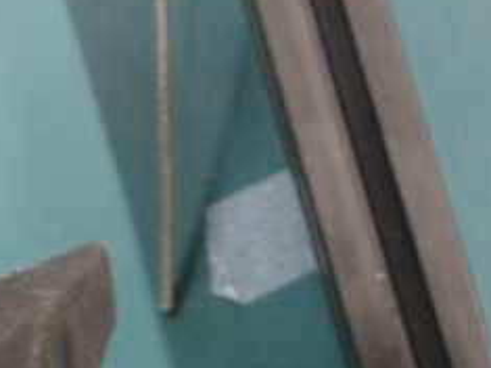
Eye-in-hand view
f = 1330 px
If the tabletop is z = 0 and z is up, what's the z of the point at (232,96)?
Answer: 0 millimetres.
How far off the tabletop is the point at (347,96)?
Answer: 31 millimetres.
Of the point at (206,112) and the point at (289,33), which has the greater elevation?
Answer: The point at (289,33).
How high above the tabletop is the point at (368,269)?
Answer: 34 millimetres.
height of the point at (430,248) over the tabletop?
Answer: 36 millimetres.
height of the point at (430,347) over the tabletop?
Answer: 33 millimetres.
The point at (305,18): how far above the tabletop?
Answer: 33 millimetres.
